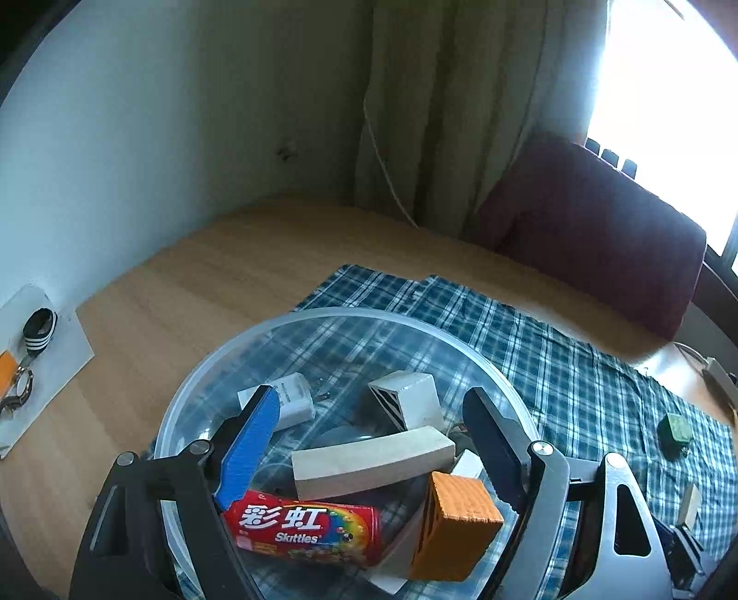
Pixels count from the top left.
The actual distance between the spot at 592,351 and the spot at 470,145 is close to 17.2 inches.
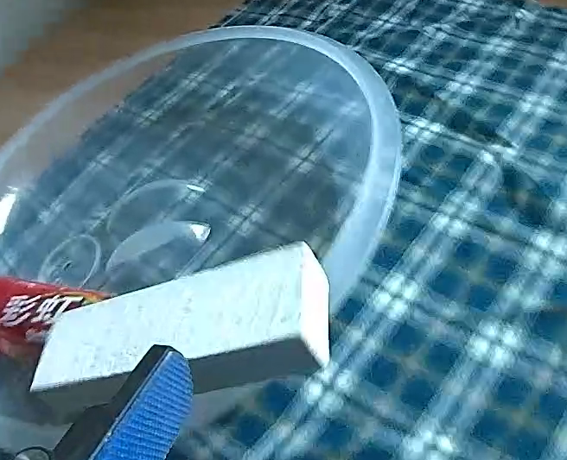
The actual distance between the spot at 371,198 and the spot at 414,406 is close to 2.5 inches.
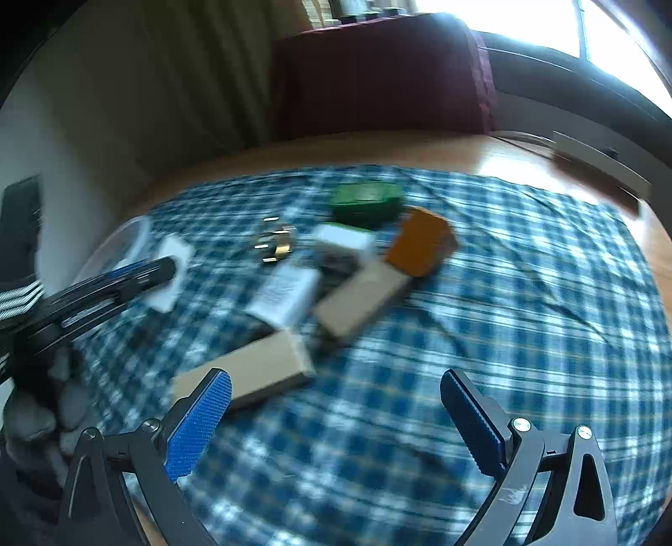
The actual distance between the spot at 321,440 and the spot at 523,334 is close to 6.4 inches.
